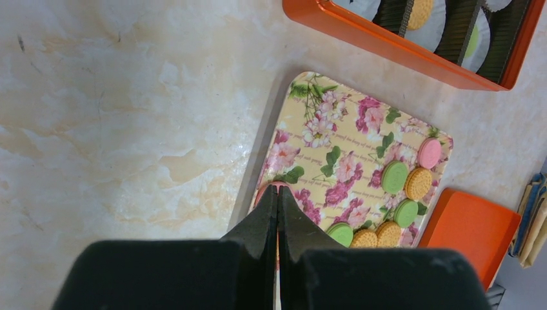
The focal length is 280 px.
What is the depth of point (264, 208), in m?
0.11
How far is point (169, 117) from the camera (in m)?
0.23
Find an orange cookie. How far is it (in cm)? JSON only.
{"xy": [365, 239], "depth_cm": 37.1}
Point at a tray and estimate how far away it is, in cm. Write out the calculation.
Location: (342, 134)
Opposite edges: (334, 222), (376, 99)
Size in pixels = sqrt((376 - 334)^2 + (222 - 99)^2) = 130 px
Physical size: about 15.6 cm
Distance from the camera = focal length * physical size / size in pixels = 280 * 15.6 / 130 = 33.6 cm
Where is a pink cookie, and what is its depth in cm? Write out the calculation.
Location: (429, 151)
Opposite edges: (424, 167), (435, 139)
Size in pixels = sqrt((435 - 424)^2 + (167 - 139)^2) = 30 px
Physical size: about 4.4 cm
Distance from the camera = focal length * physical size / size in pixels = 280 * 4.4 / 30 = 41.1 cm
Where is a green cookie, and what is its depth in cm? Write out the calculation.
Location: (395, 171)
Opposite edges: (388, 192), (399, 161)
Size in pixels = sqrt((399 - 388)^2 + (192 - 161)^2) = 33 px
Physical size: about 4.4 cm
Distance from the camera = focal length * physical size / size in pixels = 280 * 4.4 / 33 = 37.3 cm
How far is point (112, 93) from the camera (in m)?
0.21
